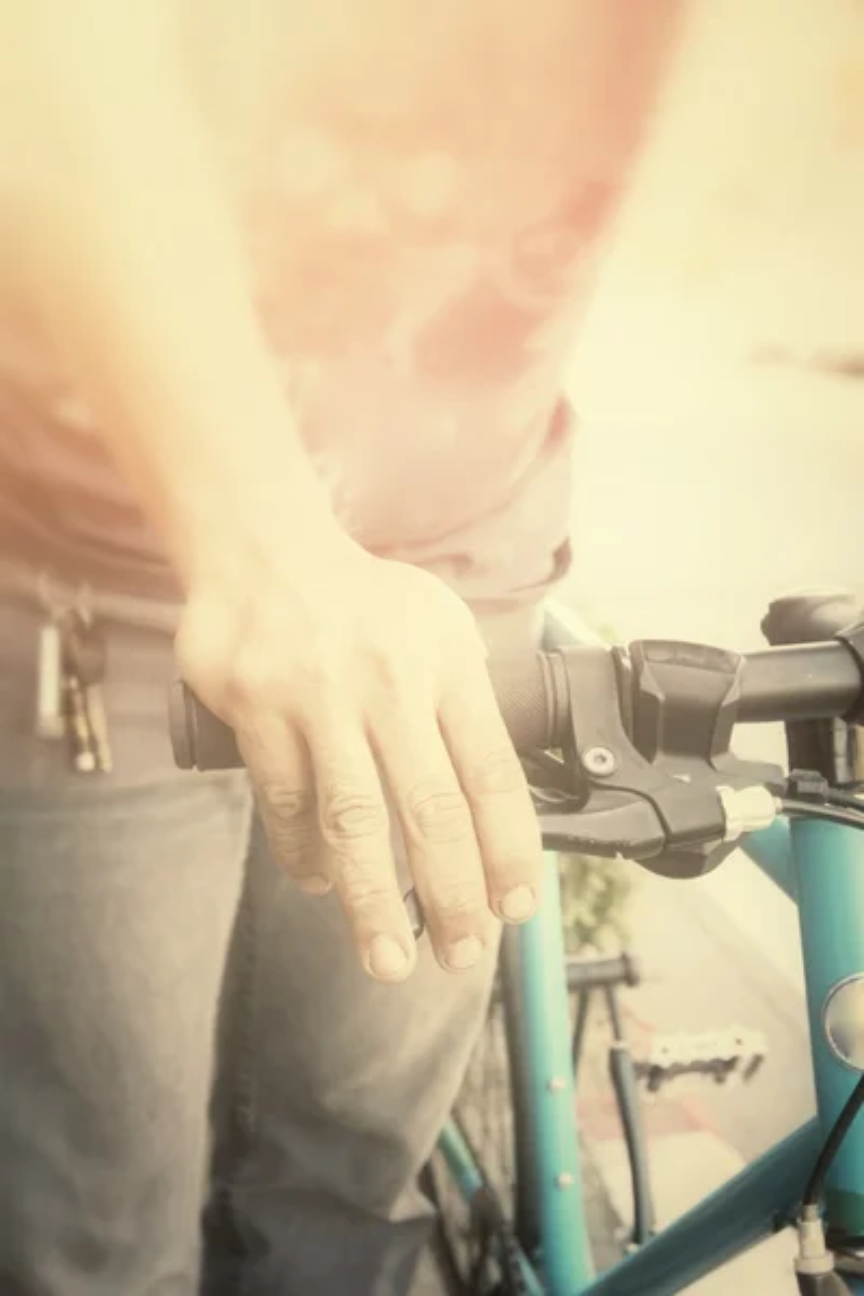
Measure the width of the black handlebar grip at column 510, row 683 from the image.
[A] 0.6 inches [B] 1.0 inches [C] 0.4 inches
[B] 1.0 inches
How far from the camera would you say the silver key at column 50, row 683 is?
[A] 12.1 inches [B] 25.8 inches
[B] 25.8 inches
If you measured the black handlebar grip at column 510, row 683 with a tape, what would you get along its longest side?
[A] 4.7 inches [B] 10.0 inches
[A] 4.7 inches
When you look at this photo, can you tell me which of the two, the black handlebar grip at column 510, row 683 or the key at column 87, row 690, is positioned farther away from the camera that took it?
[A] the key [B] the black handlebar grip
[A] the key
